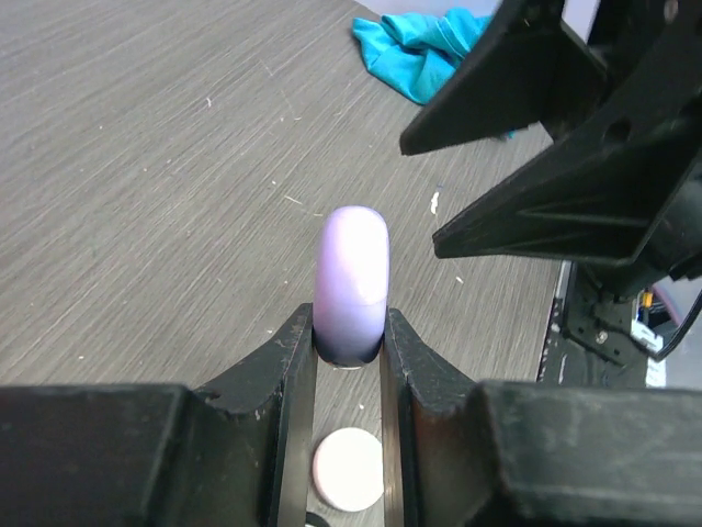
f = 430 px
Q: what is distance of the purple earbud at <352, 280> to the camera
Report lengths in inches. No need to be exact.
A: About 4 in from the camera.
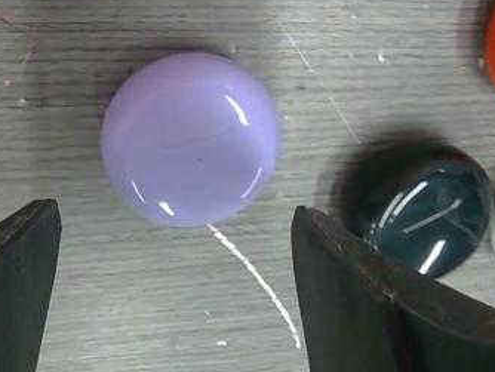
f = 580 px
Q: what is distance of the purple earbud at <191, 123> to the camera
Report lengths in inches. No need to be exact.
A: About 6 in from the camera.
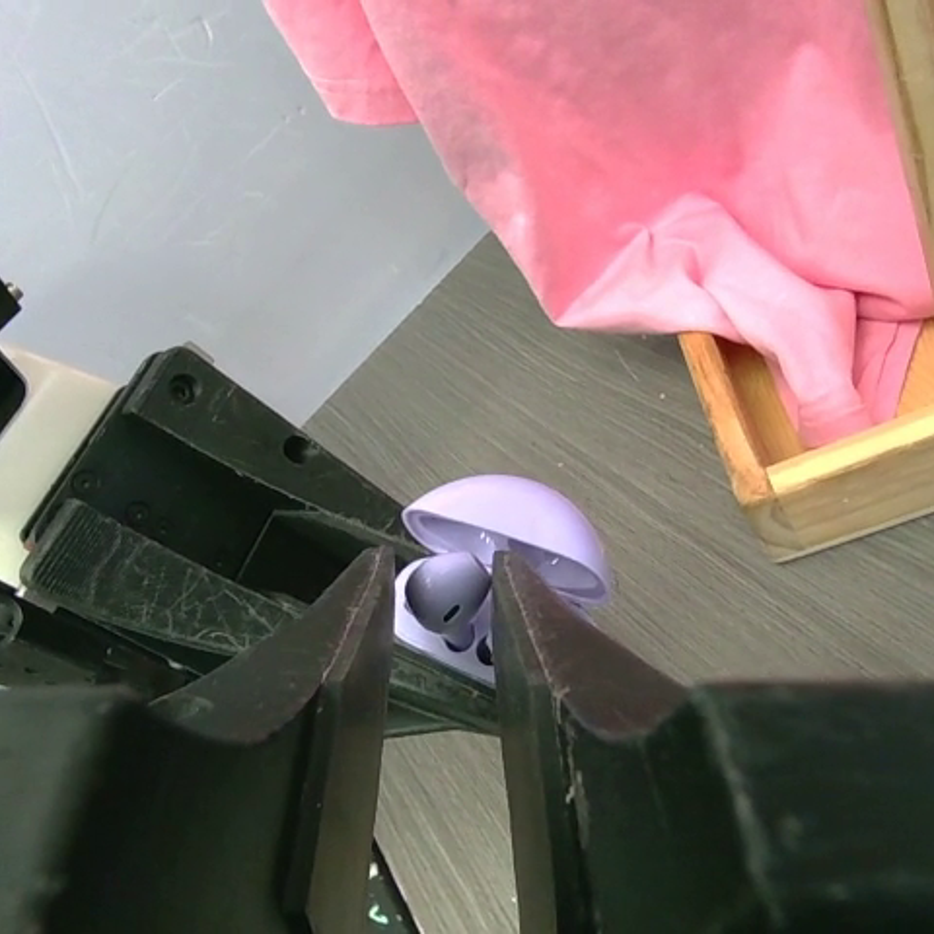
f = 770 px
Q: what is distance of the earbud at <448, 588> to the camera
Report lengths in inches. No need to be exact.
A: About 6 in from the camera.
